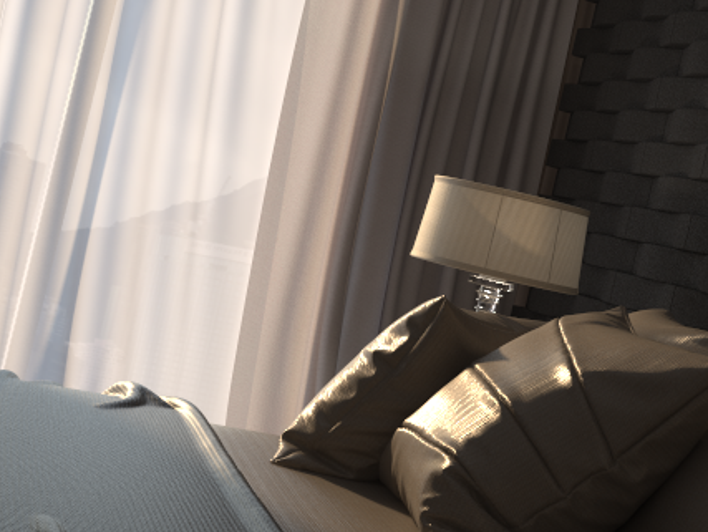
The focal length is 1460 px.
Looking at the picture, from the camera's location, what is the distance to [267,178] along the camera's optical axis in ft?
15.9

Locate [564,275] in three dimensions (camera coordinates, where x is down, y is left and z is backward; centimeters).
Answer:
(3, -55, -379)

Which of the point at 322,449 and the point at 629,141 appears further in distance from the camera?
the point at 629,141

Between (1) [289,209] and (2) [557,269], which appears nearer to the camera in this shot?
(2) [557,269]

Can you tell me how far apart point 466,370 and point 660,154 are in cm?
196

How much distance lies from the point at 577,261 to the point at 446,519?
1757mm

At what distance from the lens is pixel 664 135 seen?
430 cm

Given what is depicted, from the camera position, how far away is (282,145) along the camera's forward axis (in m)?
4.84

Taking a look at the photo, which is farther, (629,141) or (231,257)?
(231,257)

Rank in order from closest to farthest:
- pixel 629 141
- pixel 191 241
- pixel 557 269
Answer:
1. pixel 557 269
2. pixel 629 141
3. pixel 191 241

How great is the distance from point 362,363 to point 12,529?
3.27 feet

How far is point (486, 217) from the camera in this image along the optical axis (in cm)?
374

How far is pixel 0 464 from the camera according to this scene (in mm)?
2129

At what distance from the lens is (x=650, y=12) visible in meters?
4.46

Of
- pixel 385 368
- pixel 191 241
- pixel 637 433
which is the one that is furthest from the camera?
pixel 191 241

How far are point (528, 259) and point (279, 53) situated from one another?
147 cm

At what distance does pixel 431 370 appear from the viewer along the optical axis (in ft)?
8.50

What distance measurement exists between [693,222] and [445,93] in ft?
4.50

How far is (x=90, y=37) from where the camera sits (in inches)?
180

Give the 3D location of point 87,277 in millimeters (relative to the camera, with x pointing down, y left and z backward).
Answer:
(34, 850, -4721)

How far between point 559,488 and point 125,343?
9.02 ft

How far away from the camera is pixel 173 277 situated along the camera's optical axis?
188 inches

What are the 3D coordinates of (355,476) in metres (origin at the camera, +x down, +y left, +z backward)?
(0.38, 0.00, -2.68)
